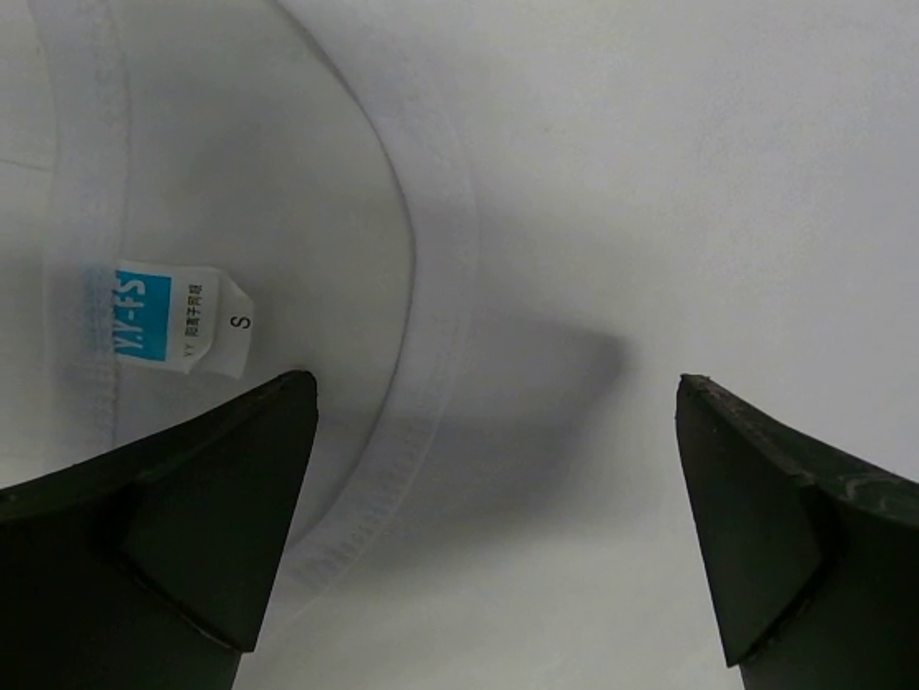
With the gripper as reference, the white t-shirt seen at column 743, row 151 sits to the right.
With the gripper as reference, the tag seen at column 182, row 317 sits to the left.
The forward distance from the fingertips along the gripper's axis to the white t-shirt seen at column 743, row 151 is 5.1 centimetres.
